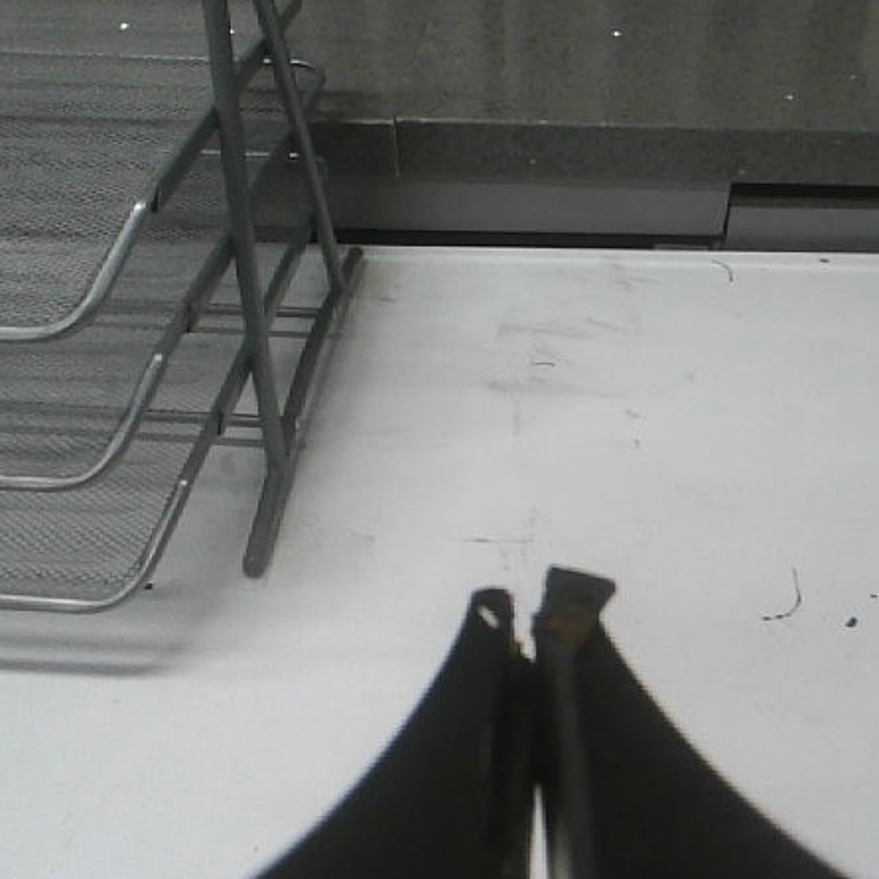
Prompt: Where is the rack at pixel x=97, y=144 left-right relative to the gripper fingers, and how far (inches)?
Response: 7.8 inches to the left, more or less.

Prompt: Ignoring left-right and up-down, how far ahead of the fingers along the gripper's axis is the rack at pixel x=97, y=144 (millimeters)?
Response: I'd say 365 millimeters.

